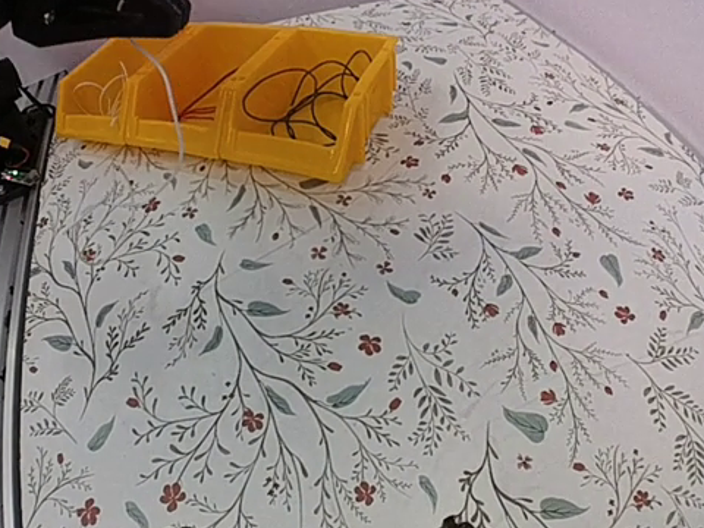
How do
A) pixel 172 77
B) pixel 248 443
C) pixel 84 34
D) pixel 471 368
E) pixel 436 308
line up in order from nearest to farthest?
pixel 84 34, pixel 248 443, pixel 471 368, pixel 436 308, pixel 172 77

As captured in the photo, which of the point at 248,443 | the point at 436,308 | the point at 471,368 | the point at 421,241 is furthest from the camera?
the point at 421,241

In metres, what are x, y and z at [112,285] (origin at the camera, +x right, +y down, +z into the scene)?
(-0.203, 0.016, 0.391)

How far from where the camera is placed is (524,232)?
40.4 centimetres

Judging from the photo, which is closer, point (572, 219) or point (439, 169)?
point (572, 219)

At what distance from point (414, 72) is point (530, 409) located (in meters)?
0.419

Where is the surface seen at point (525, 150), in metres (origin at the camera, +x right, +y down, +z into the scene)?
(0.173, -0.113, 0.470)

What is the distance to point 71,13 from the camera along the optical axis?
0.178 meters

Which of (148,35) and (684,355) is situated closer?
(148,35)

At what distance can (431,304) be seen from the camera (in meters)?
0.364

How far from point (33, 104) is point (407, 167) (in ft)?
1.773

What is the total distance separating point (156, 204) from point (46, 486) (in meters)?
0.274

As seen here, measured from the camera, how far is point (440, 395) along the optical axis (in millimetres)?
318

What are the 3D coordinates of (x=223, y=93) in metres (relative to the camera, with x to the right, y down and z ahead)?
(-0.114, -0.157, 0.428)

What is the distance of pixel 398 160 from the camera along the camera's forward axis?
18.38 inches

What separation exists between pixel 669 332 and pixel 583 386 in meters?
0.096

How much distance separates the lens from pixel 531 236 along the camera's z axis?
40.0 centimetres

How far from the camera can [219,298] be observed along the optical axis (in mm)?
377

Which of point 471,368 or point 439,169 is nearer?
point 471,368

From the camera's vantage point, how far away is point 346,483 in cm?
28.4

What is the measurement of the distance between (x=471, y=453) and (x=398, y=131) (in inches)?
12.81

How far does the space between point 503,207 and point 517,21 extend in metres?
0.418

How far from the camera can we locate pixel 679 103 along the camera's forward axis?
1.629 ft
